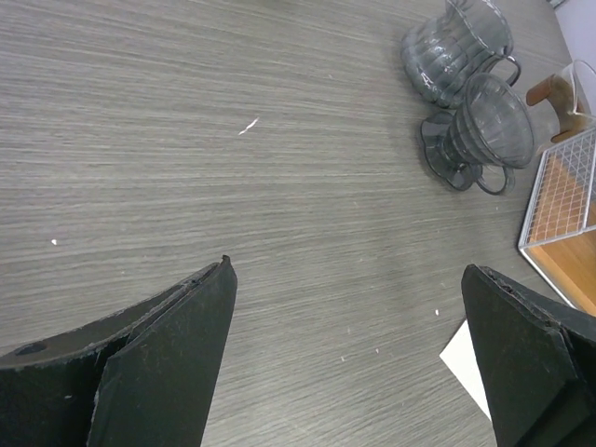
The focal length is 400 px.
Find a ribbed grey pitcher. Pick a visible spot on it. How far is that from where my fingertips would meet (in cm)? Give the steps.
Where the fingertips would meet: pixel (350, 273), depth ~ 14.9 cm
Ribbed grey pitcher: pixel (459, 44), depth ~ 41.2 cm
Ahead = object depth - fingertip depth = 41.2 - 14.9 = 26.3 cm
Right of the fingertips ~ 10.6 cm
Down from the fingertips ~ -20.3 cm
Total distance = sqrt(ahead**2 + right**2 + down**2) = sqrt(26.3**2 + 10.6**2 + (-20.3)**2) = 34.9 cm
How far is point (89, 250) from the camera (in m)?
0.245
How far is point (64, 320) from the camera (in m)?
0.228
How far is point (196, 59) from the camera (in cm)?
32.2
